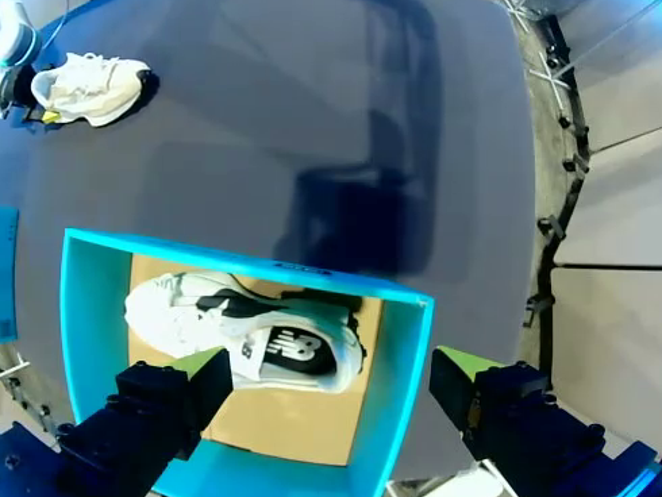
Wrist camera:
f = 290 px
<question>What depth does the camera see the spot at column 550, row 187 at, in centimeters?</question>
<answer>About 115.9 cm.</answer>
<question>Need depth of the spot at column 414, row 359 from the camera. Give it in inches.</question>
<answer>About 8.6 in.</answer>
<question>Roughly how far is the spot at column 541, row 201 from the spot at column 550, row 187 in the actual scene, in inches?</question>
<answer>About 5.2 in.</answer>
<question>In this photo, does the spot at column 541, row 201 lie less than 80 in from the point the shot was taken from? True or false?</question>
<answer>True.</answer>
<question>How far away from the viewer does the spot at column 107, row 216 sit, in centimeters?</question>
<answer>About 34.4 cm.</answer>
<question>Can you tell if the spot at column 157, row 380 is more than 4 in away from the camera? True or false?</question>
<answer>False.</answer>
